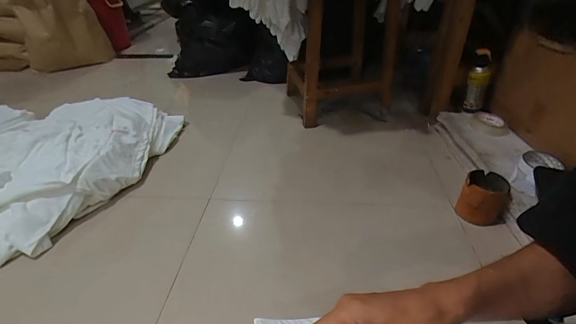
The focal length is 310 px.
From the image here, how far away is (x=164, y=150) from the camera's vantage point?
1.00m

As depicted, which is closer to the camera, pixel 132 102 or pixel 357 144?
pixel 357 144

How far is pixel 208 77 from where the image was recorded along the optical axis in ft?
5.24

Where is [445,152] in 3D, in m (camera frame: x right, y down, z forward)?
(0.487, -0.030, 0.972)

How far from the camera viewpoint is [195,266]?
2.099 ft

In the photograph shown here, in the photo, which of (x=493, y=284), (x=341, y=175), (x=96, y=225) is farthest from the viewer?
(x=341, y=175)

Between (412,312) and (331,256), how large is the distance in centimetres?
39.5

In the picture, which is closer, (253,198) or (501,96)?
(253,198)

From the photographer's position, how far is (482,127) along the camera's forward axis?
0.97 m

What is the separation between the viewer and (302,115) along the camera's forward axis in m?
1.12

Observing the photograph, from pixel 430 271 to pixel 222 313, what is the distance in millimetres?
436

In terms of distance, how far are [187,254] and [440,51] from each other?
101.9 cm

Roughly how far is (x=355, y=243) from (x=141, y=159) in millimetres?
634

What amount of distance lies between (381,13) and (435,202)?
849mm

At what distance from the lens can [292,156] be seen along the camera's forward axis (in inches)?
36.81

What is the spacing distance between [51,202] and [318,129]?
75.8 centimetres

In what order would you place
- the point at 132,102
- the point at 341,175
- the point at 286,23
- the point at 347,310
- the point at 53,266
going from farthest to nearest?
the point at 132,102, the point at 286,23, the point at 341,175, the point at 53,266, the point at 347,310

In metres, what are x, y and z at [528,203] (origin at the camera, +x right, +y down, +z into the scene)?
(0.530, 0.091, 0.693)

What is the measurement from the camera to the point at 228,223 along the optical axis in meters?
0.72

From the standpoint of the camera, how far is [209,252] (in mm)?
656

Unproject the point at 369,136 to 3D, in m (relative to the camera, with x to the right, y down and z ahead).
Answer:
(0.275, -0.087, 1.056)

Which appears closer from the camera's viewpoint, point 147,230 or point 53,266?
point 53,266

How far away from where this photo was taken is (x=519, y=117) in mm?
936
